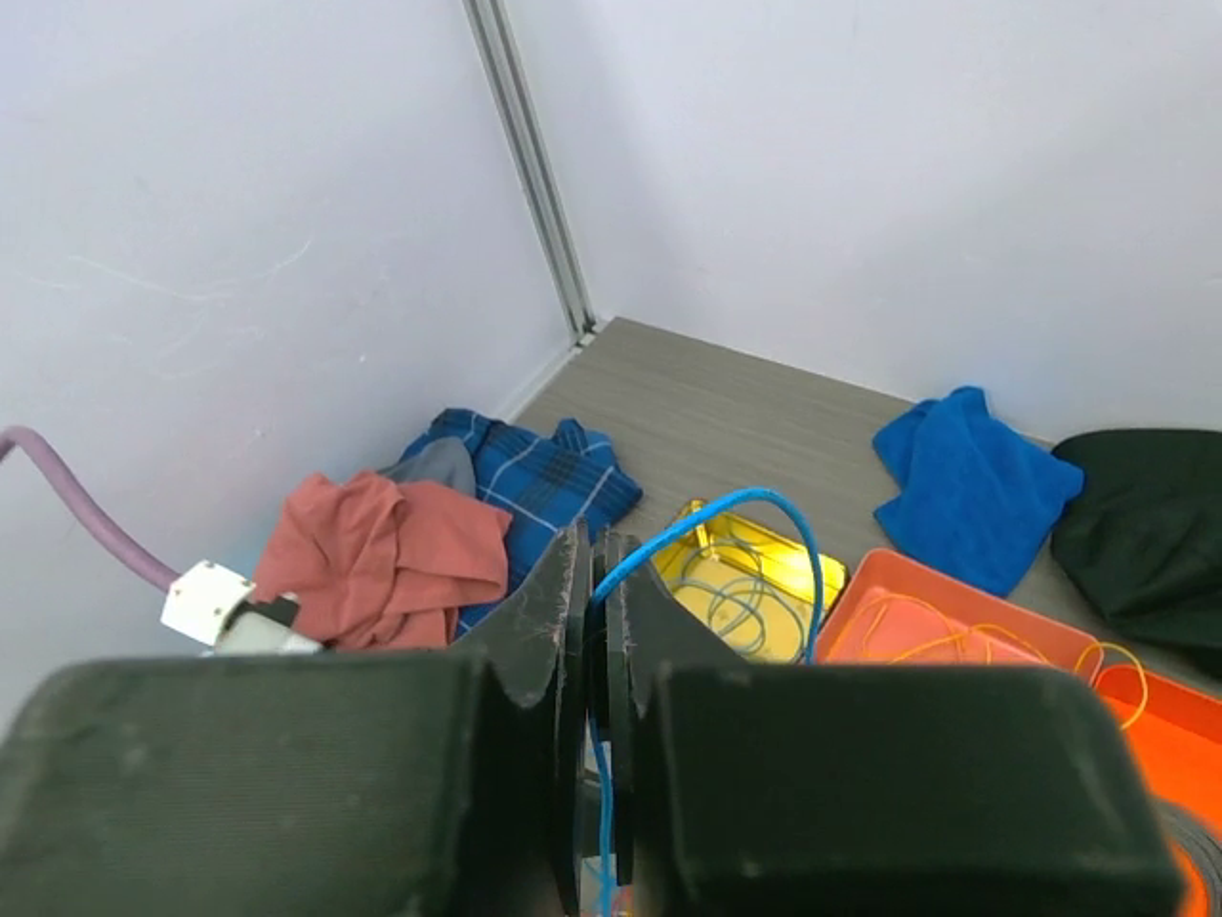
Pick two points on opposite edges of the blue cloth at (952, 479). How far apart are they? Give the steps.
Actual span: about 18.5 cm
Opposite edges: (886, 426), (1037, 548)
Span in the image = sqrt((1037 - 886)^2 + (548 - 426)^2) = 194 px
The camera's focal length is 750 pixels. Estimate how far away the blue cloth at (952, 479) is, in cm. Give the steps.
Distance = focal length * actual span / span in the image = 750 * 18.5 / 194 = 71.5 cm
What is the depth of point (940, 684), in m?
0.033
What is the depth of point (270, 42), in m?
0.626
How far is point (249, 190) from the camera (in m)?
0.654
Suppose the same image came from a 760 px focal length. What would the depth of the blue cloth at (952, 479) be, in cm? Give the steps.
Distance = focal length * actual span / span in the image = 760 * 18.5 / 194 = 72.5 cm
